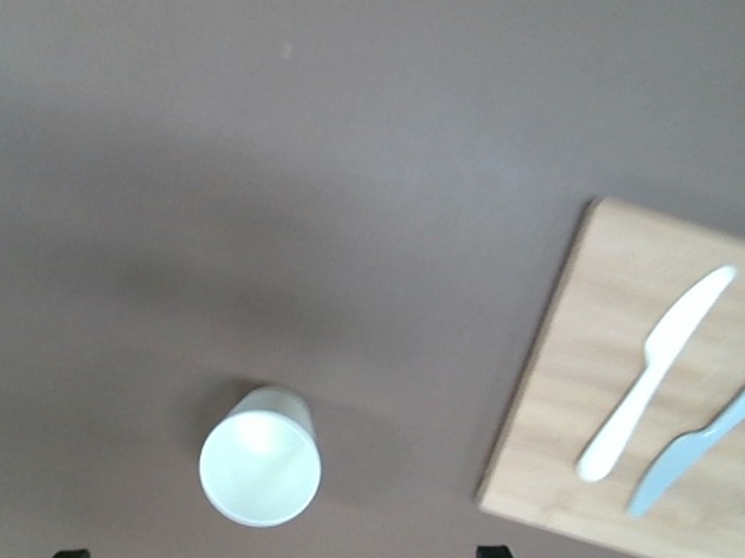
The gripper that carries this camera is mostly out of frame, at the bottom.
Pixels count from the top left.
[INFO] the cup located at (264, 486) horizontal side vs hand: left
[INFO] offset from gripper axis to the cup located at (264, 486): left 0.027 m and down 0.076 m
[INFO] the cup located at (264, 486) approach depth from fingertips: 0.248 m
